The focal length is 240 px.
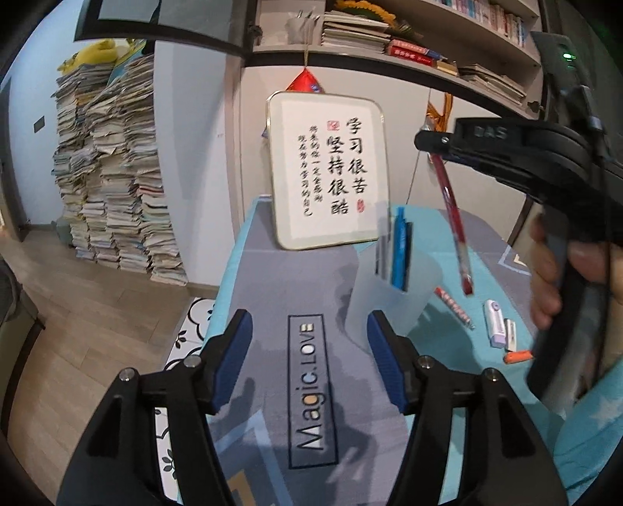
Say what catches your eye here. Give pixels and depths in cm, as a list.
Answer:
- red pen [454, 217]: 15.2 cm
- lilac correction tape [495, 322]: 23.6 cm
- blue pen [399, 249]: 20.2 cm
- white eraser [511, 332]: 22.5 cm
- frosted pen cup [389, 288]: 17.0 cm
- framed calligraphy board [328, 171]: 33.7 cm

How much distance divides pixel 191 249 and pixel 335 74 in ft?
2.365

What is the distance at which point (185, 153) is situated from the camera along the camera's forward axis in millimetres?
563

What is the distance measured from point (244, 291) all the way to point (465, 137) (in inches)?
10.42

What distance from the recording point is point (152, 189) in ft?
2.375

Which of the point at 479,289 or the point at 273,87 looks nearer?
the point at 479,289

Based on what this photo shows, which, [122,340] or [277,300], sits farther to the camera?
[122,340]

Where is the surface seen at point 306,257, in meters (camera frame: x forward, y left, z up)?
(0.339, 0.009, -0.005)

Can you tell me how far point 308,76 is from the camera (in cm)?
46.6

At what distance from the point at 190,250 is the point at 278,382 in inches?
28.59

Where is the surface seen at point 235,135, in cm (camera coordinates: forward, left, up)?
(58.9, 21.8, 33.6)

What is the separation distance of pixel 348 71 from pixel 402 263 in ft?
1.824

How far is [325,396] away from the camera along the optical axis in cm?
18.3

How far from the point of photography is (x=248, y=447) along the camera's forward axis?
0.136 metres

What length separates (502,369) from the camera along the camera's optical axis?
0.193 metres

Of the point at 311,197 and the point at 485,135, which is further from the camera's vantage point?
the point at 311,197

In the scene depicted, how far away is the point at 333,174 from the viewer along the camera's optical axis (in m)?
0.341

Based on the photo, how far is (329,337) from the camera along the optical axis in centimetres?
23.7
